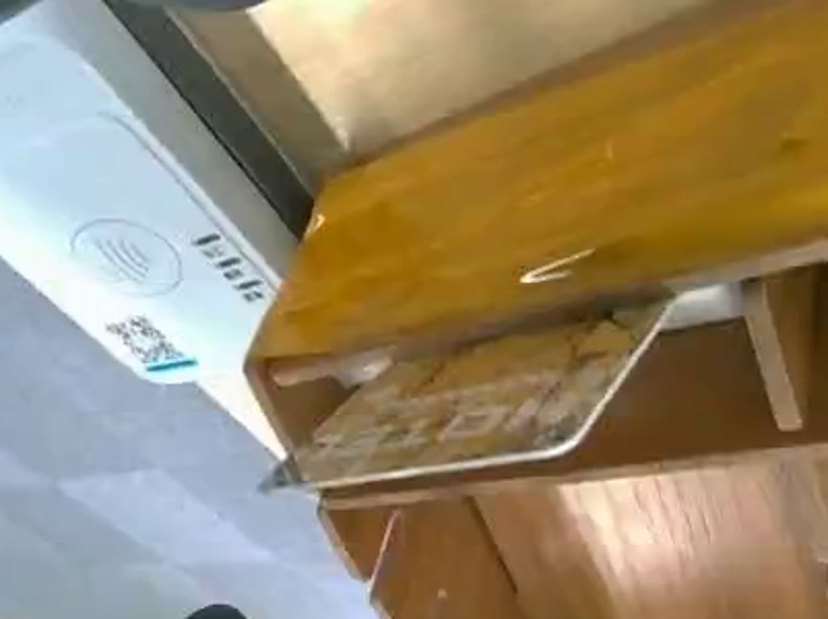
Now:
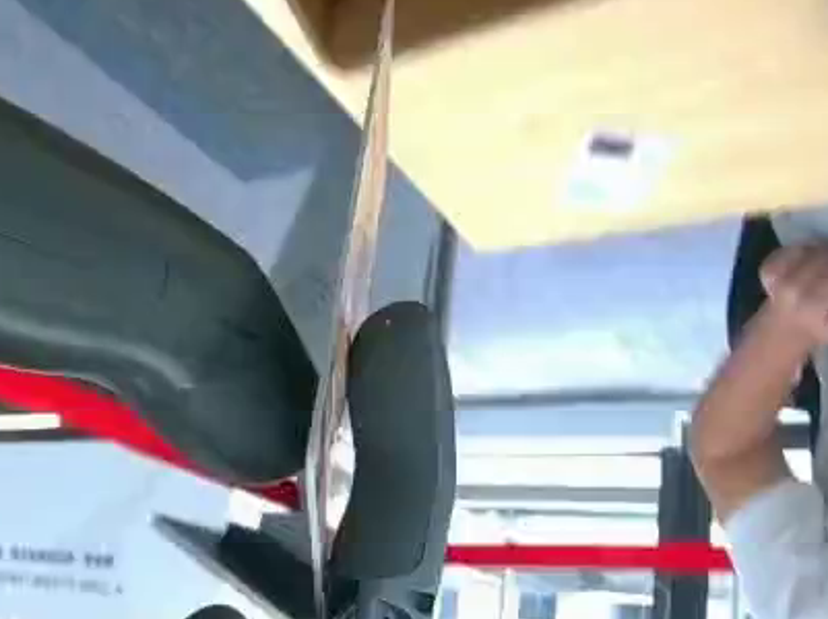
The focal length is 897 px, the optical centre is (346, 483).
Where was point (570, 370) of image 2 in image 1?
out of view
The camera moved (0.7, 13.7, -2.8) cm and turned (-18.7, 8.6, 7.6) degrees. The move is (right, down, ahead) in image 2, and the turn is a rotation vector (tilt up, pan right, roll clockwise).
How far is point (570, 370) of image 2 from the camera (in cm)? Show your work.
Same point in image 1: out of view, so can't triangulate
Depth: about 317.6 cm
